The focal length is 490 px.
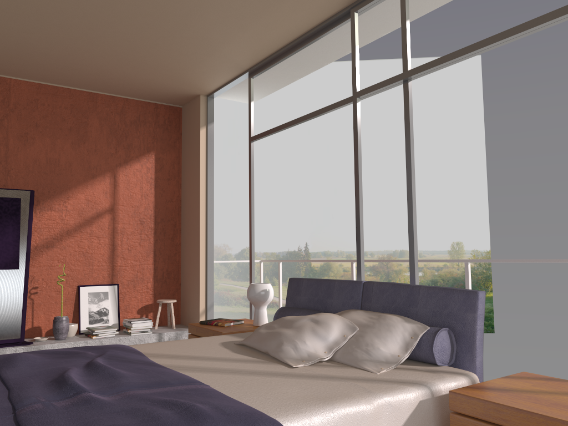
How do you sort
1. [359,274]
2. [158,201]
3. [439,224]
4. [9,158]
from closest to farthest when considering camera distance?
[359,274] → [9,158] → [158,201] → [439,224]

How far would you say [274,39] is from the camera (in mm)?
4614

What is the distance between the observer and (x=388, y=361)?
2409 millimetres

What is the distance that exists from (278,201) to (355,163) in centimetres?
1920

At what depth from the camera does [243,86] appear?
5.90 m

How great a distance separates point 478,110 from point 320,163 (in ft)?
25.0

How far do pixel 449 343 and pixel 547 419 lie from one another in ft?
2.62

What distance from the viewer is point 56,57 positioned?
497cm

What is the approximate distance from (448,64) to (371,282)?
5.00 ft

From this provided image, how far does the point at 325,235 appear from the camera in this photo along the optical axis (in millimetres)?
22722

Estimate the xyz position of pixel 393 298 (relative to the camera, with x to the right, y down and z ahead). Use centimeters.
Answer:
(65, 51, 293)

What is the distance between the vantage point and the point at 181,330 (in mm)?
5782

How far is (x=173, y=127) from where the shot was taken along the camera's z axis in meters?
6.53

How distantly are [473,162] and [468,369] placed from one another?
71.0ft

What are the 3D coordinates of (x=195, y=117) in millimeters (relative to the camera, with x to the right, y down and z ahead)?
(-1123, -1215, 6246)

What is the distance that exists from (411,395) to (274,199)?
21.1 meters

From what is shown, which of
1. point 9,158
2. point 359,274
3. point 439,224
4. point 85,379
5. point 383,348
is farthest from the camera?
point 439,224

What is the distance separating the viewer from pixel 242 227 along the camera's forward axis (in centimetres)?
2311

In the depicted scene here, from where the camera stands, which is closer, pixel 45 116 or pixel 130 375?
pixel 130 375

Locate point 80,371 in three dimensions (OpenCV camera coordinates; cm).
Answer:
(-93, 72, 224)

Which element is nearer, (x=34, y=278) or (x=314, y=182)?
(x=34, y=278)

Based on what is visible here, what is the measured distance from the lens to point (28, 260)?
5.06 meters

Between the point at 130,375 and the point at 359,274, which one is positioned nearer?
the point at 130,375
